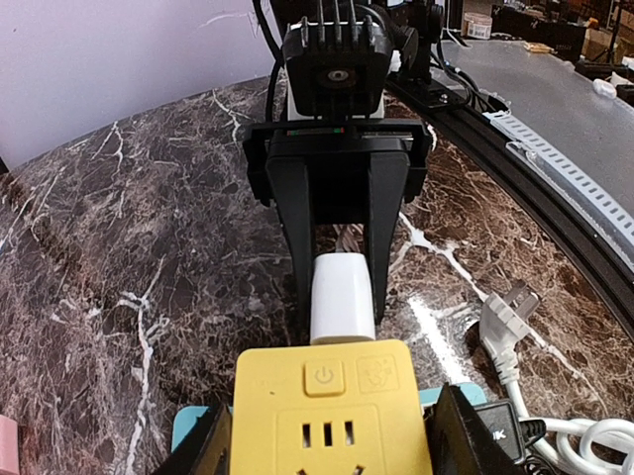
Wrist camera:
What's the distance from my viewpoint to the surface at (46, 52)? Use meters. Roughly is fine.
~0.41 meters.
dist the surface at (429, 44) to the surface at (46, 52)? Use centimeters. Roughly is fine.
~63 centimeters.
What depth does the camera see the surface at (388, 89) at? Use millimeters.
~444 millimeters.
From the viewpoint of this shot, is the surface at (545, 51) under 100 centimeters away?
Yes.
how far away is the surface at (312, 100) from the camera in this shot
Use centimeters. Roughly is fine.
~13 centimeters.
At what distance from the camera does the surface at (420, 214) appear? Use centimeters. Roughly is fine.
~27 centimeters.
